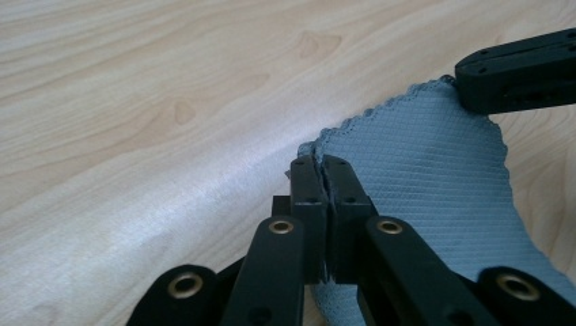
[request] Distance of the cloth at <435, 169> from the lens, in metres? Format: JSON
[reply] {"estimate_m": 0.150}
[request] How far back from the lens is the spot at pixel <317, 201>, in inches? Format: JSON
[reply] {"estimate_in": 3.1}
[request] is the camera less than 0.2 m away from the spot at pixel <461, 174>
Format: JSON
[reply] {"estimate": true}
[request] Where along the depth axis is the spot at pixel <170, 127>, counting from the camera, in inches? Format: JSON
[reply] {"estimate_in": 6.4}
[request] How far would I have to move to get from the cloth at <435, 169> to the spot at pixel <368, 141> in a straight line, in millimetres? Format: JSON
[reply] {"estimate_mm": 51}
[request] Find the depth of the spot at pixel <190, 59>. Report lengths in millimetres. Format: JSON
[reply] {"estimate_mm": 185}
